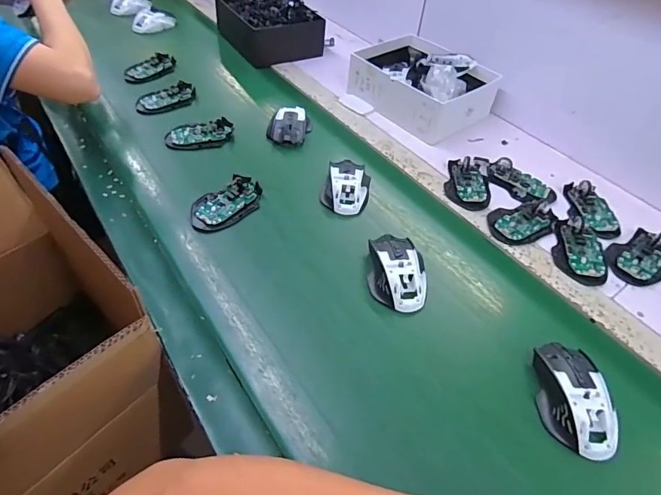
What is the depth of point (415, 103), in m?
0.807
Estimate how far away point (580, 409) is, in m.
0.432
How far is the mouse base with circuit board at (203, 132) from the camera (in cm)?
74.6
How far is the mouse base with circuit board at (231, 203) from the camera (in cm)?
63.2
